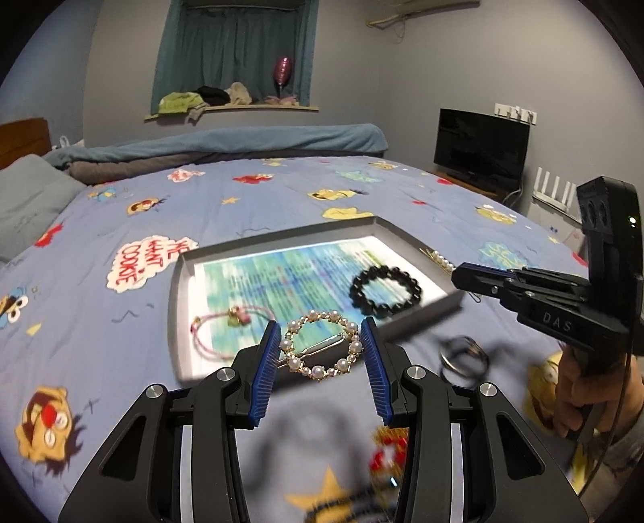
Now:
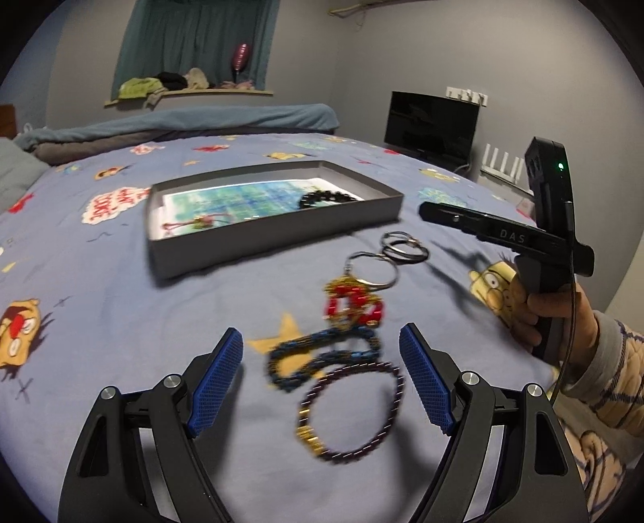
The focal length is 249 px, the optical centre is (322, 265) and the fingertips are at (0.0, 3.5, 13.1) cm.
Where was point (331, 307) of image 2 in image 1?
[375, 460]
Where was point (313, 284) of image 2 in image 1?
[359, 424]
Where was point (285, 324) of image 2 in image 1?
[327, 483]
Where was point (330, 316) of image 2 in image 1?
[372, 471]
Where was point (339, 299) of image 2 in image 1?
[384, 450]
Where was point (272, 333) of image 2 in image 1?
[312, 491]
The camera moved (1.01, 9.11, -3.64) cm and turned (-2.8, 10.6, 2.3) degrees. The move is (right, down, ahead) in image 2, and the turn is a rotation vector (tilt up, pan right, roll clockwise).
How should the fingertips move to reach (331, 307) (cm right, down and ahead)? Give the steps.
Match in image 1: (375, 460)
Lens distortion: too large to triangulate
Estimated depth: about 16.9 cm
Right of the camera = (x - centre x) * depth / focal length = (331 - 322) * 16.9 / 249 = 0.6 cm
Down from the camera = (y - centre y) * depth / focal length = (307 - 265) * 16.9 / 249 = 2.9 cm
Offset = (right, down, depth) - fingertips = (0.6, 2.9, 16.9) - (0.0, 3.5, 13.1) = (0.6, -0.6, 3.8) cm
Between the fingers? no
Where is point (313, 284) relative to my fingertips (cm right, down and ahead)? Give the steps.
Match in image 1: (359, 424)
Lens distortion: too large to triangulate
Estimated depth: about 18.9 cm
Right of the camera = (x - centre x) * depth / focal length = (313 - 322) * 18.9 / 249 = -0.7 cm
Down from the camera = (y - centre y) * depth / focal length = (284 - 265) * 18.9 / 249 = 1.4 cm
Offset = (right, down, depth) - fingertips = (-0.7, 1.4, 18.9) - (0.0, 3.5, 13.1) = (-0.7, -2.1, 5.8) cm
Between the fingers? no
